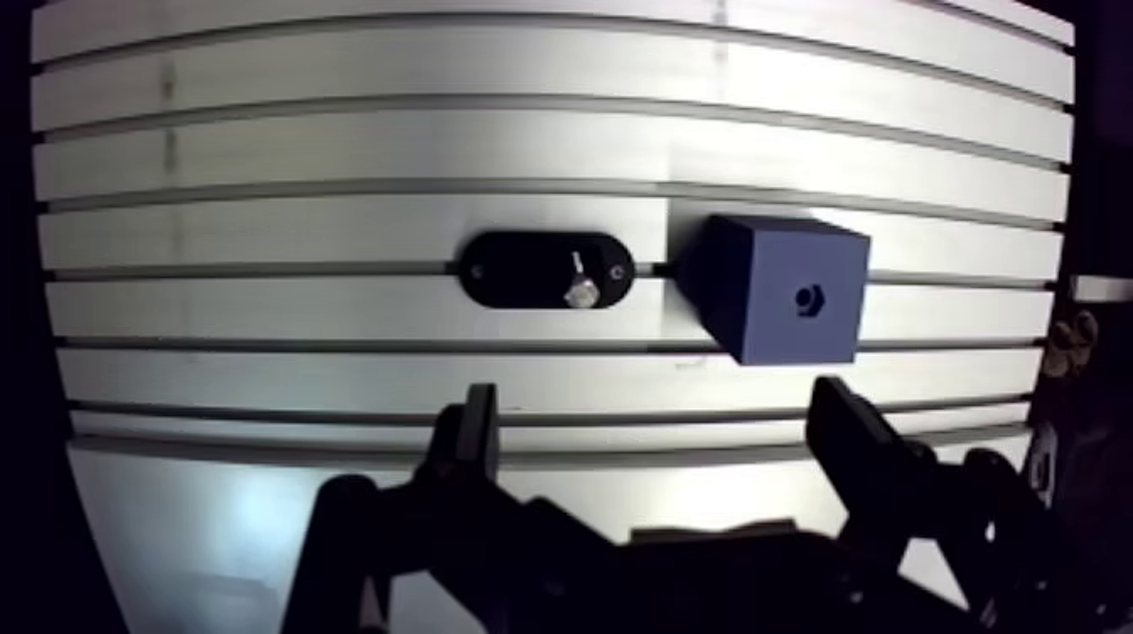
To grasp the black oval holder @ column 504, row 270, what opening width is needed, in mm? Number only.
44

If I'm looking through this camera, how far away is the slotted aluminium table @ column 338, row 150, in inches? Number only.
14.2

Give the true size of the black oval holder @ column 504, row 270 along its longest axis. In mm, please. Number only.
108

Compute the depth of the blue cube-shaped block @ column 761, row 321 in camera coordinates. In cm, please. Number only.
33.5

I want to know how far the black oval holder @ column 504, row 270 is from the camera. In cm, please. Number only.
37.3

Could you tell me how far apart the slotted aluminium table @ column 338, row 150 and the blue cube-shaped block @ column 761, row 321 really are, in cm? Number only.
26.1

